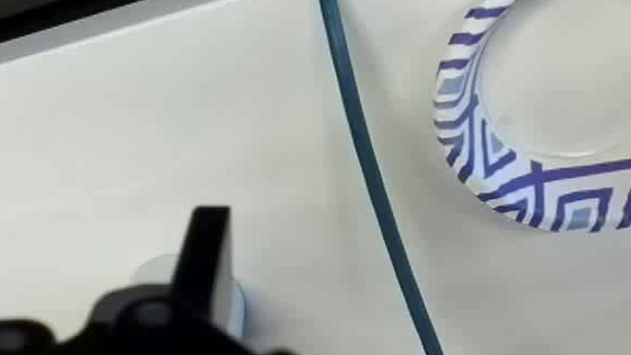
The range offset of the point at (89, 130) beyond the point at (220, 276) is 0.295 meters.
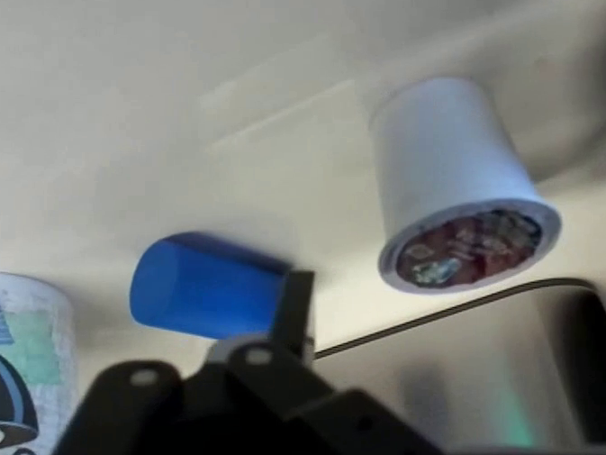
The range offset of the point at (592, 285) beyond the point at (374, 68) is 0.150 meters.
